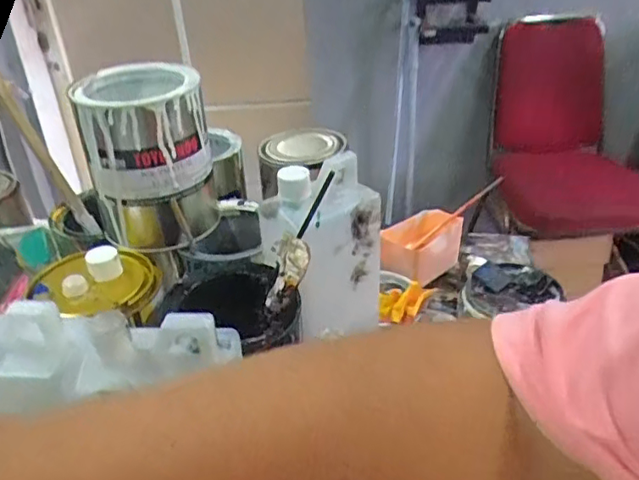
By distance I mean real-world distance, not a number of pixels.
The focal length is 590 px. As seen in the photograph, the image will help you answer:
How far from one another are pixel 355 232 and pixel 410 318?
160 mm

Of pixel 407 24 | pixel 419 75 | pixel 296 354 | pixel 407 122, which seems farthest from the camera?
pixel 407 122

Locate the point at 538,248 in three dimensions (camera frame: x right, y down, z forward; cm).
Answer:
(66.0, 2.7, 179.0)

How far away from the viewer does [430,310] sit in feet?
2.22

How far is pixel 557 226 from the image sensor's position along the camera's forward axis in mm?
1670

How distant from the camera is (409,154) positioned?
2.85 m

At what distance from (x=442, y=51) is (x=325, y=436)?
154.9 cm

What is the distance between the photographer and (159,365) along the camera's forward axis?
364 millimetres

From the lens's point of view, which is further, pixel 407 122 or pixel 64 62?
pixel 407 122

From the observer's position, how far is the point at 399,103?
7.118 feet

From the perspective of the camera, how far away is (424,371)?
0.816 feet

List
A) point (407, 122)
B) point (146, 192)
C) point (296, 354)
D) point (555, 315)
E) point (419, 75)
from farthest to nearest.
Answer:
1. point (407, 122)
2. point (419, 75)
3. point (146, 192)
4. point (555, 315)
5. point (296, 354)

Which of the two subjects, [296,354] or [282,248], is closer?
[296,354]

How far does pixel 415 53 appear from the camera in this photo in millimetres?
1645

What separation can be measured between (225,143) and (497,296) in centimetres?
37.1

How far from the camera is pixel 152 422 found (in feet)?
0.62

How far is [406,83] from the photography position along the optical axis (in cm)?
192.1

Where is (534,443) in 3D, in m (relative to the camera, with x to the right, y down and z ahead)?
(0.092, 0.087, 0.254)

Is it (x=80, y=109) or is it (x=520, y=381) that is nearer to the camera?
(x=520, y=381)

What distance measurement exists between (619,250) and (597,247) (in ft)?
0.35

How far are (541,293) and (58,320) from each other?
1.677ft

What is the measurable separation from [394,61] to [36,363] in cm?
156.9

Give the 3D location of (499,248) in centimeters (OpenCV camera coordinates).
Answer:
(25.0, 1.2, 82.4)
